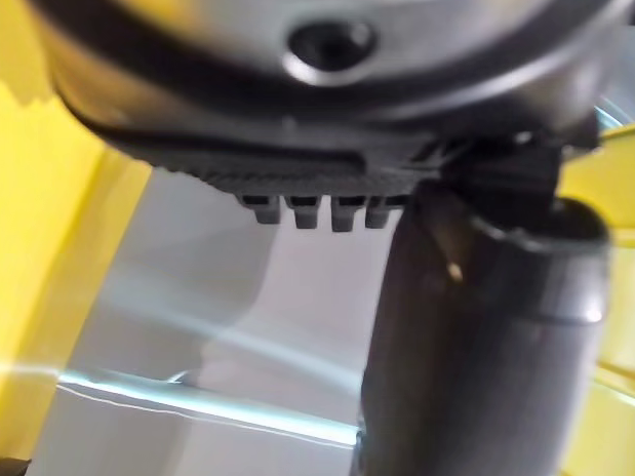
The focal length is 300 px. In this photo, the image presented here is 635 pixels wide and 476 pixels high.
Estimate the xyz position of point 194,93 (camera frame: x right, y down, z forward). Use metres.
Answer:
(-0.018, -0.021, 0.049)

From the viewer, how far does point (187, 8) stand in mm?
43

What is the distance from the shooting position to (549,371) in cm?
4.5

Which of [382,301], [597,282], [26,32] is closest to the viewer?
[597,282]

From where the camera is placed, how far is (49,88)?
0.253 metres

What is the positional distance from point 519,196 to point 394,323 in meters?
0.032

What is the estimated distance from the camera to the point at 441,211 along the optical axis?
5.3 cm

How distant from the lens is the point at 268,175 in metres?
0.070

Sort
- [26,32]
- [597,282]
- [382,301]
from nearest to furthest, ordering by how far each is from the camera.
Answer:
[597,282], [382,301], [26,32]

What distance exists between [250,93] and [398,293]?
1.73 inches

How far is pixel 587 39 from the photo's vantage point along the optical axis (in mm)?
46

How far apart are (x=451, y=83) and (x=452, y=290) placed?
0.032m

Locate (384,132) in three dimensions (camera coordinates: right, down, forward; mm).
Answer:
(11, -17, 52)

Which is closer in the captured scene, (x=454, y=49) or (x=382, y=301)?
(x=454, y=49)

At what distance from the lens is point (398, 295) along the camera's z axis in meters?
0.061

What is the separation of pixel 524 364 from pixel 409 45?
0.165 ft

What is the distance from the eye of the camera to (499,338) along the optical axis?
0.045 m

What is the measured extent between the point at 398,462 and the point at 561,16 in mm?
83

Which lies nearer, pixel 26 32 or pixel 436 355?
pixel 436 355

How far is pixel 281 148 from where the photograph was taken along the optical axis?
55 mm

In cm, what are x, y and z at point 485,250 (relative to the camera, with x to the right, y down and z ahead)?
(2.5, 0.2, 4.6)

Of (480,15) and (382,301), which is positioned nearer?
(480,15)
